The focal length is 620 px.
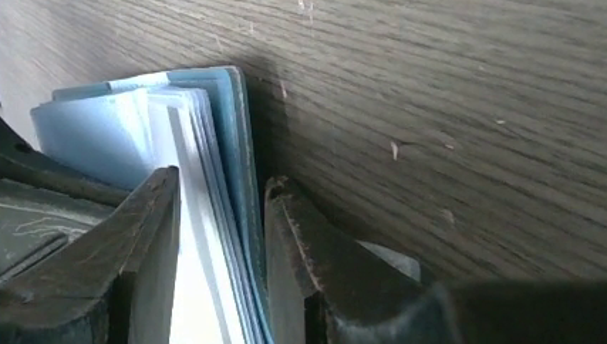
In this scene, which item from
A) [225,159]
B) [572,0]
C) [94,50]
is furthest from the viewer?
[94,50]

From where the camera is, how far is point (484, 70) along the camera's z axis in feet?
0.303

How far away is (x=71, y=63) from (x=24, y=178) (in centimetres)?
9.3

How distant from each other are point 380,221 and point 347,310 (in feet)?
0.179

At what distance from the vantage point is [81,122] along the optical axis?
20.4 cm

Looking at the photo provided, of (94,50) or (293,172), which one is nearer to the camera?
(293,172)

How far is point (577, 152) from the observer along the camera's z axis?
0.278ft

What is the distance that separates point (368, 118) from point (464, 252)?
0.095 feet

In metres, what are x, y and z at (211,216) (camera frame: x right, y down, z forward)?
(-0.024, 0.011, 0.157)

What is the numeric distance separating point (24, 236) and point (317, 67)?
0.402ft

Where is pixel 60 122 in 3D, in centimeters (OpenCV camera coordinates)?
(-8.8, -1.8, 21.4)

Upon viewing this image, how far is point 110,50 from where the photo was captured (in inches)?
9.04

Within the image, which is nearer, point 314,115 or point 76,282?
point 76,282

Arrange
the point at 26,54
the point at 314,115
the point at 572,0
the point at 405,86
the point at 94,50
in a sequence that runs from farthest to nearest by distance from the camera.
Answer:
the point at 26,54 → the point at 94,50 → the point at 314,115 → the point at 405,86 → the point at 572,0

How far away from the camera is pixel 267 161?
0.154 m

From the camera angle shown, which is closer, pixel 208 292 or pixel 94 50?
pixel 208 292

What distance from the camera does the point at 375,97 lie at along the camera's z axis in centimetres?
11.3

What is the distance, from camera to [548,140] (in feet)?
0.287

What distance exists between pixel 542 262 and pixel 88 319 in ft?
0.217

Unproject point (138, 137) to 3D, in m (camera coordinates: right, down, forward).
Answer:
(-0.050, -0.011, 0.182)

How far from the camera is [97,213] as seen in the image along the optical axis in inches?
7.51

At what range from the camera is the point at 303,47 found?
0.126m
